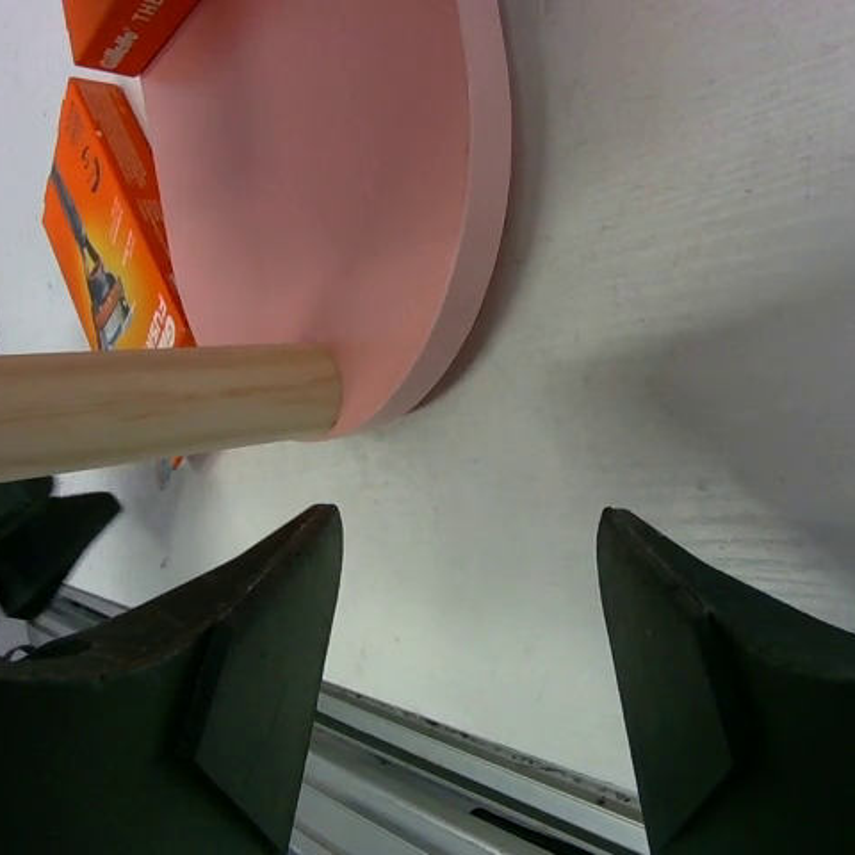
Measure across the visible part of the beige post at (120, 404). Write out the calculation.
Real size: about 2.8 cm
Endpoints: (118, 351), (123, 461)
Size in pixels = sqrt((123 - 118)^2 + (461 - 351)^2) = 110 px
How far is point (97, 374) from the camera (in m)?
0.167
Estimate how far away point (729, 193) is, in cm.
15.1
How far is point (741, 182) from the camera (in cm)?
14.9
